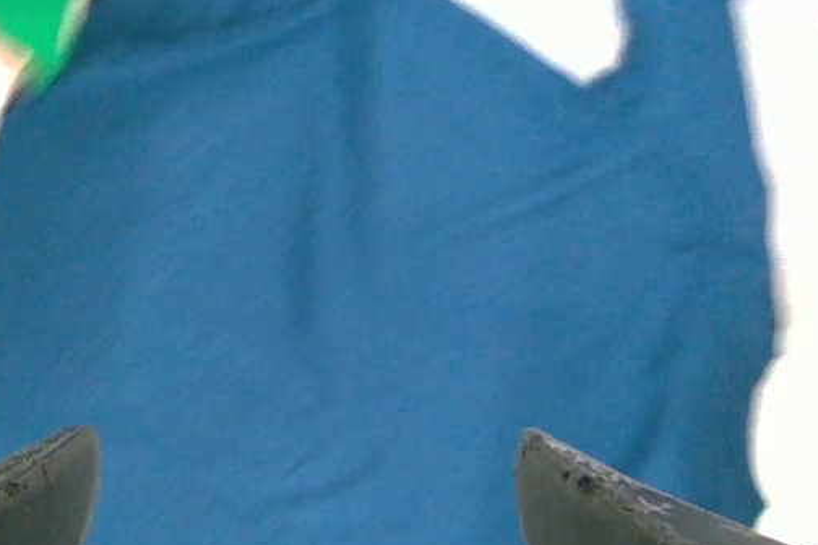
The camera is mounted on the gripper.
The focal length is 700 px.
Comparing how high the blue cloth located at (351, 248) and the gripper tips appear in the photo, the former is higher.
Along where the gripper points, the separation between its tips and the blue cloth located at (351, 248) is 21.8 centimetres.
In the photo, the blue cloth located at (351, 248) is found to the right of the gripper.
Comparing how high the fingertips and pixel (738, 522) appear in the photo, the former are higher.
